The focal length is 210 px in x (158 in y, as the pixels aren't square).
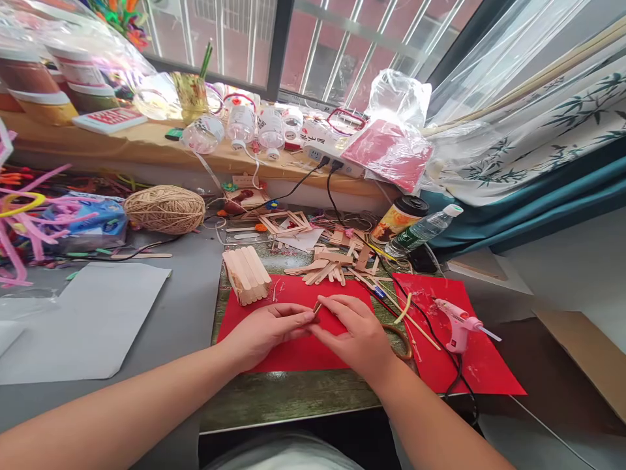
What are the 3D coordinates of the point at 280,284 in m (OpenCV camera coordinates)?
(-0.067, 0.136, 0.422)

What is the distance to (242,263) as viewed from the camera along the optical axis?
327 millimetres

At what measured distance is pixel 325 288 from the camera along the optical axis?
0.45 metres

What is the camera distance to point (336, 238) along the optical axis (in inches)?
21.75

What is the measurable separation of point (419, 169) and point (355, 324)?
53.5 centimetres

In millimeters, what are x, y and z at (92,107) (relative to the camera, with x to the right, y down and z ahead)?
(-445, -341, 428)

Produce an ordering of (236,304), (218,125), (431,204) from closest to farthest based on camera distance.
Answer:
(236,304) < (218,125) < (431,204)

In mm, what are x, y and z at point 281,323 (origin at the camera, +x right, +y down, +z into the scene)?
(-44, 166, 286)

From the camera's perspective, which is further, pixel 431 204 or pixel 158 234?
pixel 431 204

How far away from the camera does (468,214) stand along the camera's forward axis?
24.63 inches

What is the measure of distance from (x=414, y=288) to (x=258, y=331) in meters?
0.40

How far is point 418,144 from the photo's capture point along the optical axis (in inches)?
24.45

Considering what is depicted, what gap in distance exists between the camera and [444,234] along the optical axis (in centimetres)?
65.4

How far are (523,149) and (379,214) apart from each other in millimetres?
384

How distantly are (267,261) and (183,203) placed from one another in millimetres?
221

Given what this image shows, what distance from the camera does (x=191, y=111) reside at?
486 millimetres

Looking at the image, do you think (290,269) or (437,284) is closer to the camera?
(290,269)

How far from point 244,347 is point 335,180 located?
0.47m

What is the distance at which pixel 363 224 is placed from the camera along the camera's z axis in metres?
0.64

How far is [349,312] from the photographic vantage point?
28.6 cm

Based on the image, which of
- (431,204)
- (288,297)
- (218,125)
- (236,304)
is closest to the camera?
(236,304)

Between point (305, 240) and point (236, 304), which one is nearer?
point (236, 304)

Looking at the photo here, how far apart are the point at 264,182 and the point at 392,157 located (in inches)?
13.86
